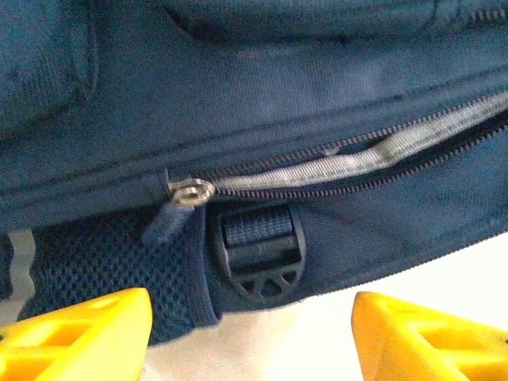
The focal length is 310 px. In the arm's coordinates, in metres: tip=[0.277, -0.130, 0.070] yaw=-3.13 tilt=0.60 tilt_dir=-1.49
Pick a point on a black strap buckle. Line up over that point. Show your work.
Black strap buckle: at (260, 254)
Spot straight below the gripper: (253, 296)
Offset right in the picture ≈ 0.003 m
Offset up in the picture ≈ 0.015 m
Picture right, in the arm's axes = (cos(yaw), sin(yaw)) = (cos(-3.13), sin(-3.13)) = (-1.000, -0.012)
Picture up, in the arm's axes = (-sin(yaw), cos(yaw)) = (0.012, -1.000)
Move = offset right × picture right + offset up × picture up = 0.003 × (-1.000, -0.012) + 0.015 × (0.012, -1.000) = (-0.003, -0.015) m
Goal = tip + move = (0.277, -0.130) + (-0.003, -0.015) = (0.274, -0.145) m
Length of the move = √((-0.003)² + (-0.015)²) = 0.015 m
Lined up to begin with (within 0.02 m)? 0.015 < 0.02, so yes
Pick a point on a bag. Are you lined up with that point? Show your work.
Bag: at (262, 119)
Spot straight below the gripper: (253, 296)
Offset right in the picture ≈ 0.004 m
Offset up in the picture ≈ 0.052 m
Picture right, in the arm's axes = (cos(yaw), sin(yaw)) = (cos(-3.13), sin(-3.13)) = (-1.000, -0.012)
Picture up, in the arm's axes = (-sin(yaw), cos(yaw)) = (0.012, -1.000)
Move = offset right × picture right + offset up × picture up = 0.004 × (-1.000, -0.012) + 0.052 × (0.012, -1.000) = (-0.003, -0.052) m
Goal = tip + move = (0.277, -0.130) + (-0.003, -0.052) = (0.274, -0.182) m
Length of the move = √((-0.003)² + (-0.052)²) = 0.052 m
Lined up (within 0.02 m)? 0.052 ≥ 0.02, so no
